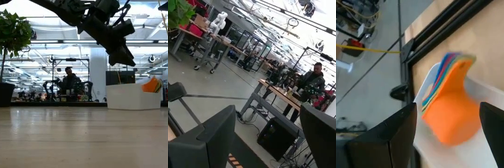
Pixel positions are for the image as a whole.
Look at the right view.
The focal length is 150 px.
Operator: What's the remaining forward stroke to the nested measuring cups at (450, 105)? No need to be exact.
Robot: Approx. 10cm.
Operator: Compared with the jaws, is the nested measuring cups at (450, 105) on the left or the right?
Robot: Right, as far as I can tell.
